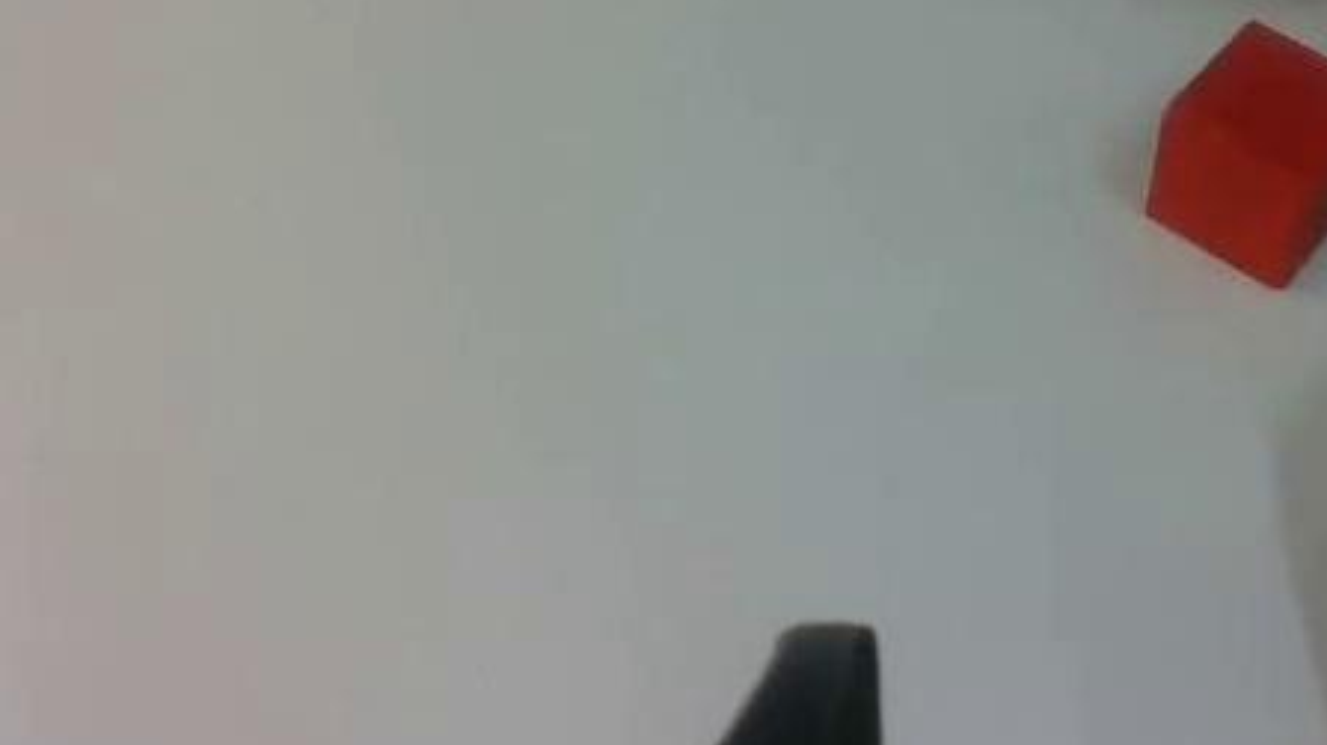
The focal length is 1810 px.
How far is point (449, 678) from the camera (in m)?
0.45
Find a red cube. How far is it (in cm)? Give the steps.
Position in the image: (1272, 152)
Edge pixels: (1209, 252), (1313, 52)
Apparent size = √((1313 - 1209)² + (252 - 52)²) = 225 px
Physical size ≈ 6.6 cm
Distance from the camera = focal length × physical size / apparent size = 1810 × 6.6 / 225 = 53.1 cm
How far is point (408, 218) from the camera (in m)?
0.55
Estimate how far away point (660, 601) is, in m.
0.47
